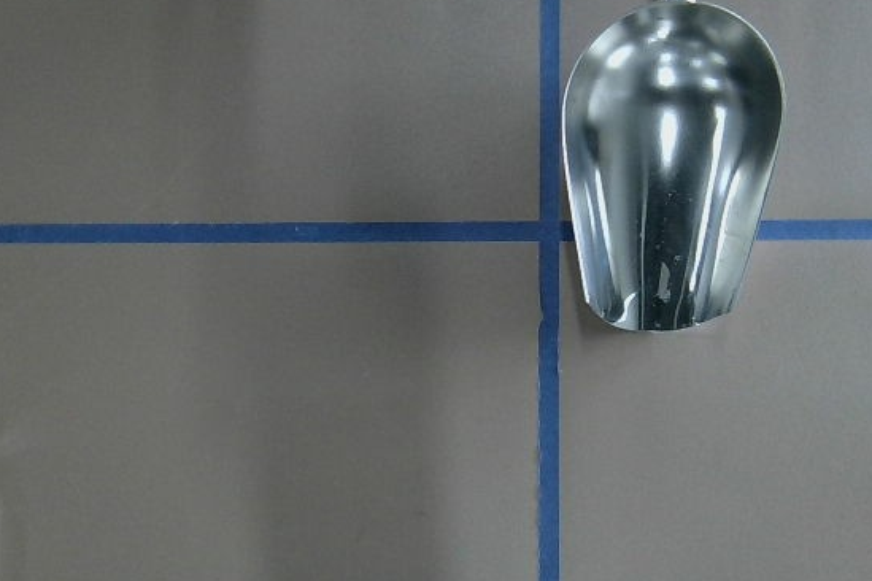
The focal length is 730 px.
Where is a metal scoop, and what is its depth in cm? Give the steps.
Location: (672, 115)
Edge pixels: (563, 121), (780, 121)
Size in the image = 780 - 563 = 217 px
Physical size ≈ 9.6 cm
Distance from the camera = focal length × physical size / size in the image = 730 × 9.6 / 217 = 32.3 cm
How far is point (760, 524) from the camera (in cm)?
35.5
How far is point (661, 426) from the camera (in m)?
0.36
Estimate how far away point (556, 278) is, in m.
0.37
